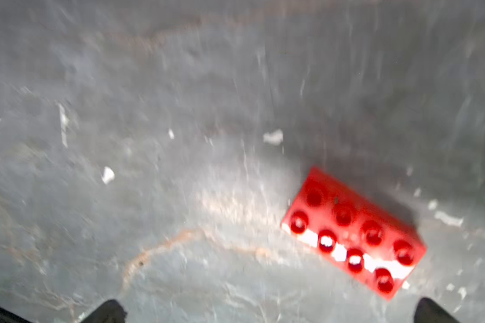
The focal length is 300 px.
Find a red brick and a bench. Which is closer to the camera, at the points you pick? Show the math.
Red brick: at (354, 232), depth ≈ 14.3 cm
Bench: at (176, 65), depth ≈ 17.4 cm
Comparison: 14.3 < 17.4
Answer: red brick
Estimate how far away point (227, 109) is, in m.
0.170
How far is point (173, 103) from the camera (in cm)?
17.8
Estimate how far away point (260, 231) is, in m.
0.176
